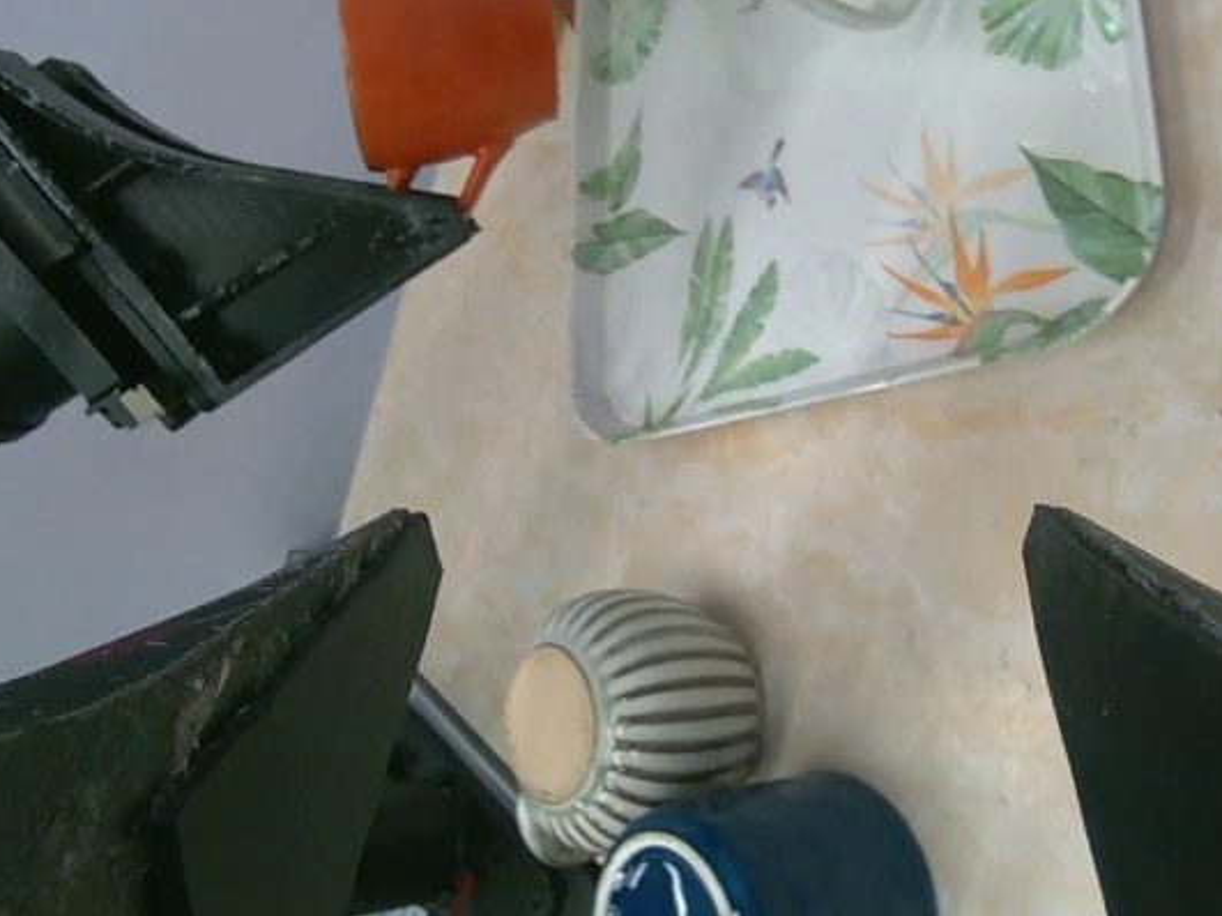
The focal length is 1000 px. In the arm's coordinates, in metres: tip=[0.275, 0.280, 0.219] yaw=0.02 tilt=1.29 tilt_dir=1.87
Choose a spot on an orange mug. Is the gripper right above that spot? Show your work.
Orange mug: at (447, 17)
Going straight down, the gripper lands at: (1220, 615)
Gap right in the image ~ -0.101 m
Gap up in the image ~ 0.144 m
Image right, in the arm's axes = (cos(yaw), sin(yaw)) = (cos(0.02), sin(0.02)) = (1.000, 0.020)
Image up, in the arm's axes = (-sin(yaw), cos(yaw)) = (-0.020, 1.000)
Move = gap right * image right + gap up * image up = -0.101 * (1.000, 0.020) + 0.144 * (-0.020, 1.000) = (-0.104, 0.142) m
New position = tip + move = (0.275, 0.280) + (-0.104, 0.142) = (0.171, 0.422) m
Length of the move = sqrt((-0.104)**2 + 0.142**2) = 0.176 m
Lined up (within 0.02 m)? 0.176 >= 0.02, so no
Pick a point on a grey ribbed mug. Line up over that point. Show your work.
Grey ribbed mug: at (636, 689)
Going straight down, the gripper lands at: (1220, 615)
Gap right in the image ~ -0.187 m
Gap up in the image ~ -0.019 m
Image right, in the arm's axes = (cos(yaw), sin(yaw)) = (cos(0.02), sin(0.02)) = (1.000, 0.020)
Image up, in the arm's axes = (-sin(yaw), cos(yaw)) = (-0.020, 1.000)
Move = gap right * image right + gap up * image up = -0.187 * (1.000, 0.020) + (-0.019) * (-0.020, 1.000) = (-0.187, -0.023) m
New position = tip + move = (0.275, 0.280) + (-0.187, -0.023) = (0.088, 0.257) m
Length of the move = sqrt((-0.187)**2 + (-0.023)**2) = 0.188 m
Lined up before moving (within 0.02 m)? 0.188 >= 0.02, so no
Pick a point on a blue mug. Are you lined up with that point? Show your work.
Blue mug: at (785, 857)
Going straight down, the gripper lands at: (1220, 615)
Gap right in the image ~ -0.122 m
Gap up in the image ~ -0.071 m
Image right, in the arm's axes = (cos(yaw), sin(yaw)) = (cos(0.02), sin(0.02)) = (1.000, 0.020)
Image up, in the arm's axes = (-sin(yaw), cos(yaw)) = (-0.020, 1.000)
Move = gap right * image right + gap up * image up = -0.122 * (1.000, 0.020) + (-0.071) * (-0.020, 1.000) = (-0.121, -0.073) m
New position = tip + move = (0.275, 0.280) + (-0.121, -0.073) = (0.154, 0.207) m
Length of the move = sqrt((-0.121)**2 + (-0.073)**2) = 0.141 m
Lined up (within 0.02 m)? 0.141 >= 0.02, so no
